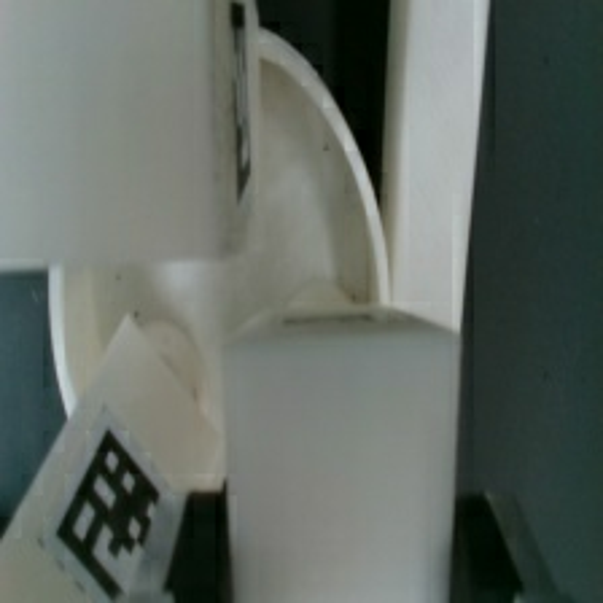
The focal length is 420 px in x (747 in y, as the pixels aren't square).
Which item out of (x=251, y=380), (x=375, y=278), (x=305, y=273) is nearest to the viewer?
(x=251, y=380)

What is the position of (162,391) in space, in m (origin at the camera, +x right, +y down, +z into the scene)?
(-0.043, 0.016, 0.128)

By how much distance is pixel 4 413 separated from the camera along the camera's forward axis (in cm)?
16.9

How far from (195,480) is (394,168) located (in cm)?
7.6

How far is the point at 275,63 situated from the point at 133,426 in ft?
0.231

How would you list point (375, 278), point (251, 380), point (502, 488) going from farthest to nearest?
point (502, 488)
point (375, 278)
point (251, 380)

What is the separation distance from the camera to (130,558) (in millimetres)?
102

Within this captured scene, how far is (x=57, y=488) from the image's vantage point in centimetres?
9.9

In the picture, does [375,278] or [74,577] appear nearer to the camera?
[74,577]

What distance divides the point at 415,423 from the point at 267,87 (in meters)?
0.083

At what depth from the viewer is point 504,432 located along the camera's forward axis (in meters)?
0.167

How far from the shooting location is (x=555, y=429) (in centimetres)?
16.7

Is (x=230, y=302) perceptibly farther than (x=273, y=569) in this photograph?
Yes

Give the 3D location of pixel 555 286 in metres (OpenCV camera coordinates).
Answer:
(0.091, -0.002, 0.156)

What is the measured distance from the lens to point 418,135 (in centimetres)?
11.6

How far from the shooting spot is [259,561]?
0.246ft

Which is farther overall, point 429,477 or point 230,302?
point 230,302

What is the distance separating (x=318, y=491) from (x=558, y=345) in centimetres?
12.7

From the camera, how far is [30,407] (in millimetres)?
169

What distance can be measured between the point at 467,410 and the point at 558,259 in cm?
4.5

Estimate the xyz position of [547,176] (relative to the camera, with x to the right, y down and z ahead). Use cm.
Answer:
(8.4, -2.4, 14.9)

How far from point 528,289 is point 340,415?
4.43 inches

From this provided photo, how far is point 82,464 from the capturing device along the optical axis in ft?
0.344
